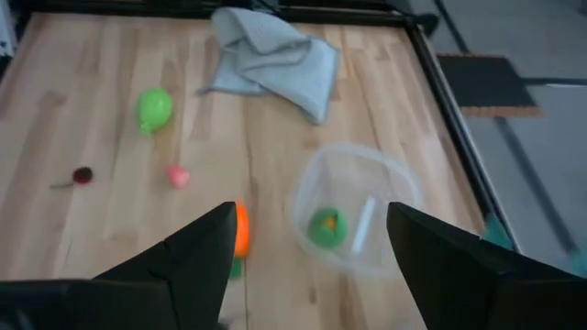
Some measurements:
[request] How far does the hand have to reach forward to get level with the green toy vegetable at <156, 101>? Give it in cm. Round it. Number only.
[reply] 34
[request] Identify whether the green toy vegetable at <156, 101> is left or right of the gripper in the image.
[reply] left
